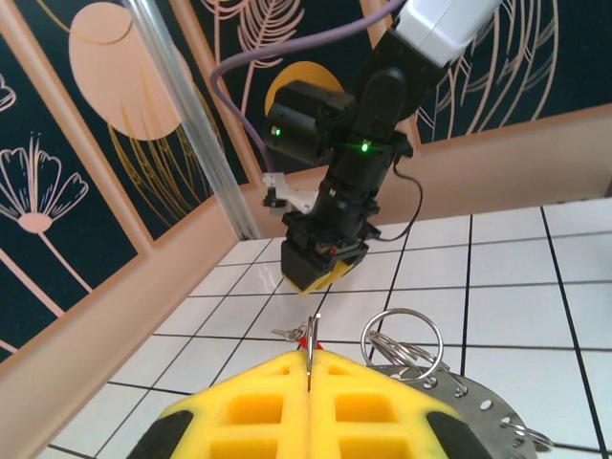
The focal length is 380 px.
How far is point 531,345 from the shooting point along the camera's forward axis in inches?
14.72

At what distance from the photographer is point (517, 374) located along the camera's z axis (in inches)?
13.87

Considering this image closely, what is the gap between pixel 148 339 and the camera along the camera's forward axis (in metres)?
0.632

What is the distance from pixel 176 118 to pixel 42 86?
0.266 m

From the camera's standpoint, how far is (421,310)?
47.2cm

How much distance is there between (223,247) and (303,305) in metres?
0.384

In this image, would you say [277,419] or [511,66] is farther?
[511,66]

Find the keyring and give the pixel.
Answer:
(469, 407)

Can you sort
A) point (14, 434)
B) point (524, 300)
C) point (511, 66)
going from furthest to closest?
point (511, 66) > point (14, 434) > point (524, 300)

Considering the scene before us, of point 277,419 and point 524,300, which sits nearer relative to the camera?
point 277,419

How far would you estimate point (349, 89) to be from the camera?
0.686 meters

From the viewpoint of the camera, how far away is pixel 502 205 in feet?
2.233

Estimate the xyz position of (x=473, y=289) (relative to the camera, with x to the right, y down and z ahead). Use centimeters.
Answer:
(21.2, 7.2, 47.2)

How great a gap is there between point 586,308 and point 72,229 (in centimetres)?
69.6

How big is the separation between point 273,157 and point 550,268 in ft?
1.822

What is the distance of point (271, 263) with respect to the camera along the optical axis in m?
0.724

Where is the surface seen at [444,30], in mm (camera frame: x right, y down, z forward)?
(101, -145, 270)

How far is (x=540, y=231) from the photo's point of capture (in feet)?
1.718
